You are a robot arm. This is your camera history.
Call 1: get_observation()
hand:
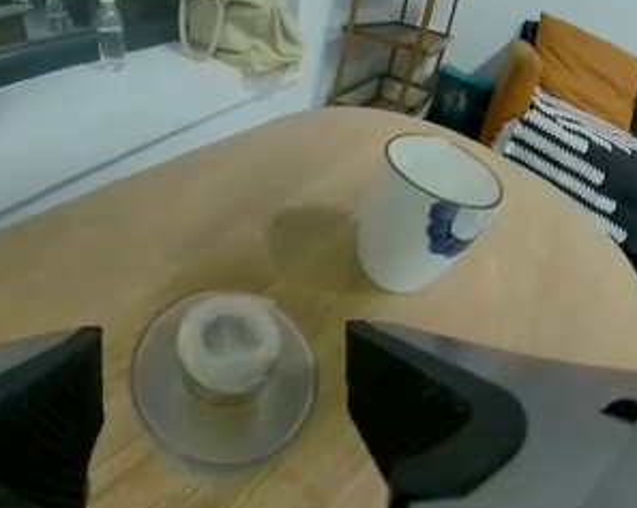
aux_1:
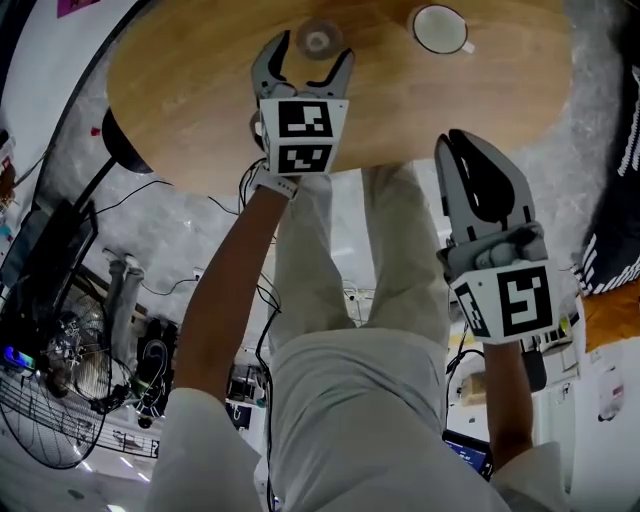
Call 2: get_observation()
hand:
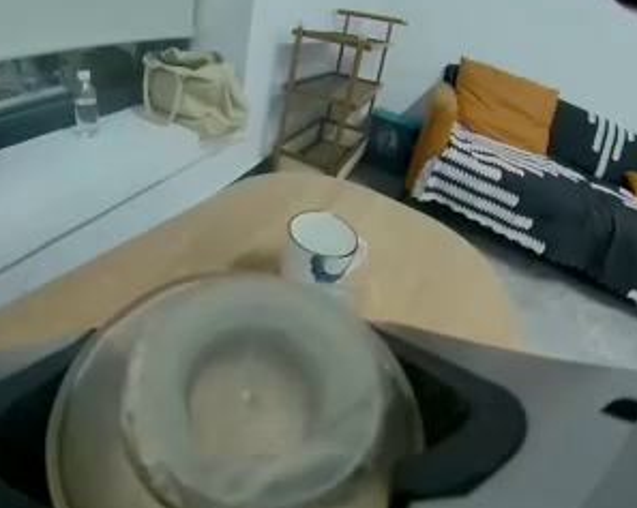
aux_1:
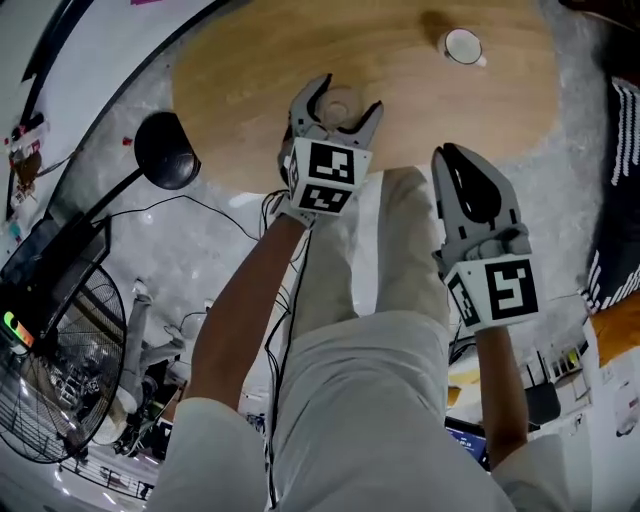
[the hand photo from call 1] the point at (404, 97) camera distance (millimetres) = 1078
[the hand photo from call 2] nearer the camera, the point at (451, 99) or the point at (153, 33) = point at (153, 33)
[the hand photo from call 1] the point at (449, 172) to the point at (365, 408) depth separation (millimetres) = 133
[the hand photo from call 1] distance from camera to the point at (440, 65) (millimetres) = 1499
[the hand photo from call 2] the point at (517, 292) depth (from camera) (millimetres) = 1293
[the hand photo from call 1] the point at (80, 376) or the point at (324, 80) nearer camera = point at (80, 376)
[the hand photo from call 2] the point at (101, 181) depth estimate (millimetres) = 597
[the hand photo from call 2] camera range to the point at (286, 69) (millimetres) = 1203
